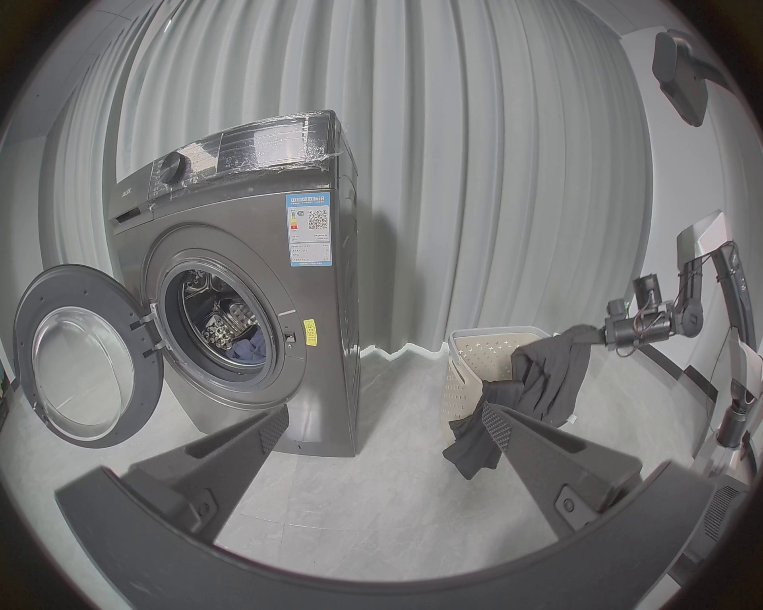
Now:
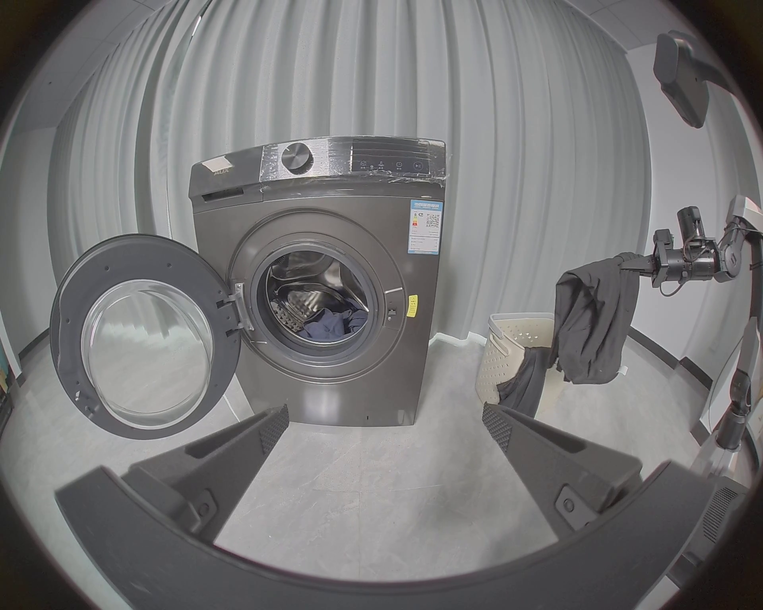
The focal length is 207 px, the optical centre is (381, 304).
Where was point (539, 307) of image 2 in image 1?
[524, 315]
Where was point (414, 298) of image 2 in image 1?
[310, 323]
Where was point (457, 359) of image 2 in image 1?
[425, 375]
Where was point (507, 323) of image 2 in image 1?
[473, 341]
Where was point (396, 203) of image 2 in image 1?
[269, 204]
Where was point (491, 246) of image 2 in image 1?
[465, 246]
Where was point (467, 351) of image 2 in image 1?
[438, 366]
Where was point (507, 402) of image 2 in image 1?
[461, 444]
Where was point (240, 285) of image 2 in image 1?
[153, 305]
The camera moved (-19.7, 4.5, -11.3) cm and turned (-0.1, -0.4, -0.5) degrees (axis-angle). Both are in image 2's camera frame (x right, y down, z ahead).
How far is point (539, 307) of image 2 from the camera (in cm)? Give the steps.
In image 1: (524, 315)
Lens distortion: too large to triangulate
Estimated depth ~ 115.4 cm
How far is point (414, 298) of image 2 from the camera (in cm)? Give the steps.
In image 1: (310, 323)
Lens distortion: small
Corrected for the turn = (310, 323) rotated by (0.1, 0.4, 0.5) degrees = (311, 322)
Disparity in x = 311 - 414 = -103 px
Pixels from centre = 311 - 381 = -70 px
Depth = (focal length * move right - pixels from centre * move ahead) / disparity = (207 * (-19.7) - (-70) * (-11.3)) / (-103) = (-4077.9 - 791) / (-103) = -4868.9 / (-103) = 47.3 cm
